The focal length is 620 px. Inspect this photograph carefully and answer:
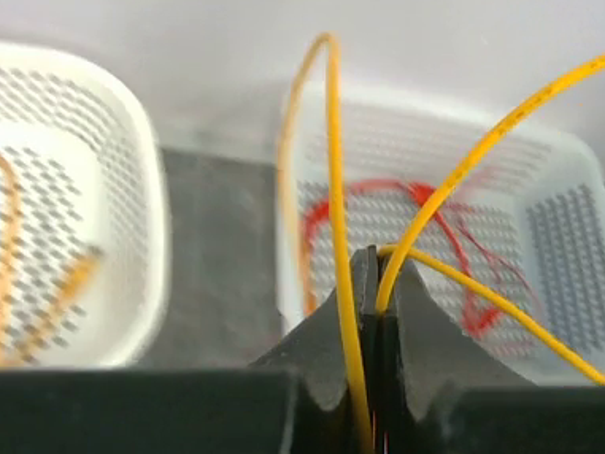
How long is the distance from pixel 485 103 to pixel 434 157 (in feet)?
0.251

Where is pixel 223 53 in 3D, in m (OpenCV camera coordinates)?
(-0.061, -0.136, 0.492)

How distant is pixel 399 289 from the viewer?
112 mm

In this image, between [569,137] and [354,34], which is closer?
[354,34]

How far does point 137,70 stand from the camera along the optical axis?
1.675 ft

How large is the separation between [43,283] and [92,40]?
18.1 centimetres

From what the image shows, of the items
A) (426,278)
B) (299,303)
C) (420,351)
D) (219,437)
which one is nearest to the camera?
(219,437)

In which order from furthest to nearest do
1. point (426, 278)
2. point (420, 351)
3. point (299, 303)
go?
point (426, 278)
point (299, 303)
point (420, 351)

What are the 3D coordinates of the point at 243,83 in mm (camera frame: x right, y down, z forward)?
(-48, -121, 529)

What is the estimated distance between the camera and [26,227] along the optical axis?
0.490 m

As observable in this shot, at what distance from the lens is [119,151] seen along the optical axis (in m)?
0.475

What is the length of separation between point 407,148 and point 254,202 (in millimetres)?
154

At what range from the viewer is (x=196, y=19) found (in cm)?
45.6

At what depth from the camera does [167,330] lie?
0.504m

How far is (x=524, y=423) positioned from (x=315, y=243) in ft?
1.773

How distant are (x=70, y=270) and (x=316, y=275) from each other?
7.79 inches

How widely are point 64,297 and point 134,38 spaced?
196 millimetres

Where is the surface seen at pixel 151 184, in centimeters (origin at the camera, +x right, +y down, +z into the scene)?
(-10.3, -3.0, 44.8)

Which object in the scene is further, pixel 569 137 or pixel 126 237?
pixel 569 137

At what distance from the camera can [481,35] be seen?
47.2 cm

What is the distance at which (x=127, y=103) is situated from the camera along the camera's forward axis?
46.3 centimetres

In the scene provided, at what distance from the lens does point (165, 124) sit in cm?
57.0

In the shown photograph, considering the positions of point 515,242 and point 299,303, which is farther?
point 515,242
